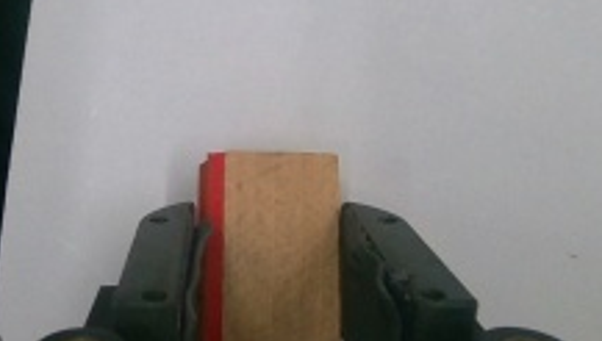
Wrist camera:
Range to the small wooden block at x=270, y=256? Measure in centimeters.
8.7 cm, roughly.
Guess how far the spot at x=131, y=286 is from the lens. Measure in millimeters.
It's about 70 mm away.
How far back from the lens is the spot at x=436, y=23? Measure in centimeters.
13.3 cm from the camera.
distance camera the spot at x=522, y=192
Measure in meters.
The depth is 0.127 m.
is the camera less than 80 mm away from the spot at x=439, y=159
No
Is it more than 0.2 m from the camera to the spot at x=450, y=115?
No
